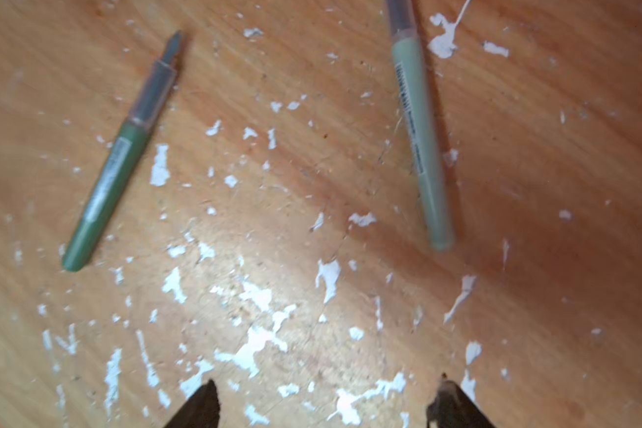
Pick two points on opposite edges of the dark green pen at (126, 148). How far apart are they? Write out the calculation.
True size ≈ 12.2 cm
Edges: (68, 270), (180, 38)
Size in pixels = √((180 - 68)² + (270 - 38)²) = 258 px
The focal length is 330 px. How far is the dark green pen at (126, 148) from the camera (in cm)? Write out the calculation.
Distance from the camera = focal length × true size / size in pixels = 330 × 12.2 / 258 = 15.6 cm
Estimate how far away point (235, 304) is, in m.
0.163
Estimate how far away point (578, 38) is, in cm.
12.7
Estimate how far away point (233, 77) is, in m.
0.152
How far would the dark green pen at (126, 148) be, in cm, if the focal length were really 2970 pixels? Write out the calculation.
Distance from the camera = focal length × true size / size in pixels = 2970 × 12.2 / 258 = 140.4 cm
